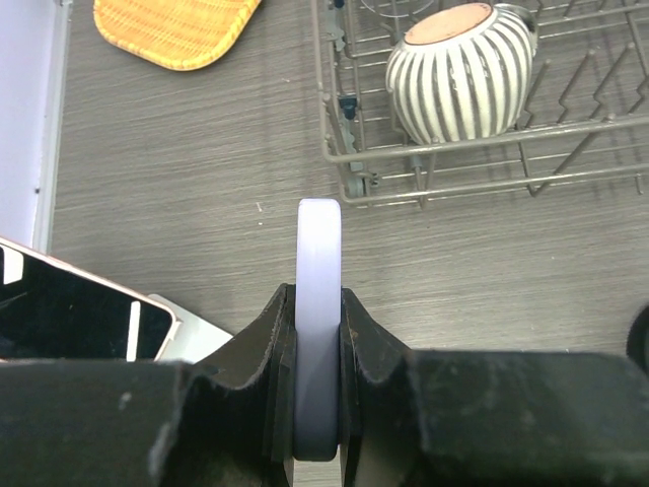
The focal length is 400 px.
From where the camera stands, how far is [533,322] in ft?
1.09

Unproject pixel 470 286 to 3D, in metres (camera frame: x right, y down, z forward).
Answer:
(0.127, 0.036, 0.349)

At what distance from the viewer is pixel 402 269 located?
1.188 feet

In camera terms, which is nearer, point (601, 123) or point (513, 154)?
point (601, 123)

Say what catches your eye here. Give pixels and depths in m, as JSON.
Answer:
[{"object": "pale purple phone", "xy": [319, 244], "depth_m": 0.114}, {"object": "tabletop", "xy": [203, 203], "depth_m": 0.412}]

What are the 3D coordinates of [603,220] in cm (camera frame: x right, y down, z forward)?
(24.1, -2.2, 34.1)

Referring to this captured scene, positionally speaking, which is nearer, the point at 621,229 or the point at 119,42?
the point at 621,229

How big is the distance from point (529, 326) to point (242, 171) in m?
0.30

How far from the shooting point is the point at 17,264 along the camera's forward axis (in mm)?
261

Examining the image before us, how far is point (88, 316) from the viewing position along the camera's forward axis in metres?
0.28

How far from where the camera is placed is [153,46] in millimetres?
444

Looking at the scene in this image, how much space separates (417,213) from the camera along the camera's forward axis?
14.61 inches

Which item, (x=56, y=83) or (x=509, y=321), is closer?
(x=509, y=321)

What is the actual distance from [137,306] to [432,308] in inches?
9.53

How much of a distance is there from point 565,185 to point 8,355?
453 mm

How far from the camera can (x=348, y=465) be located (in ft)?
0.25

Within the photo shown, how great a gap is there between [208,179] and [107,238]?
4.97 inches

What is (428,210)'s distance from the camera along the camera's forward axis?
0.37m
